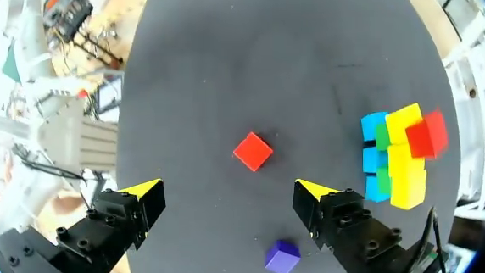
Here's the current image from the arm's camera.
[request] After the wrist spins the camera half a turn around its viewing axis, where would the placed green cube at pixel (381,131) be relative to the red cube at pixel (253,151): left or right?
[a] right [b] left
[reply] [b]
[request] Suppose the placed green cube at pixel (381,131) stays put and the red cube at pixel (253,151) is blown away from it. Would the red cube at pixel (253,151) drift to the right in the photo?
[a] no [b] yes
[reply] [a]
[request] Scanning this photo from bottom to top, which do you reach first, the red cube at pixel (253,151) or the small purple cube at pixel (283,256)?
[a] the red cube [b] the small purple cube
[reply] [b]
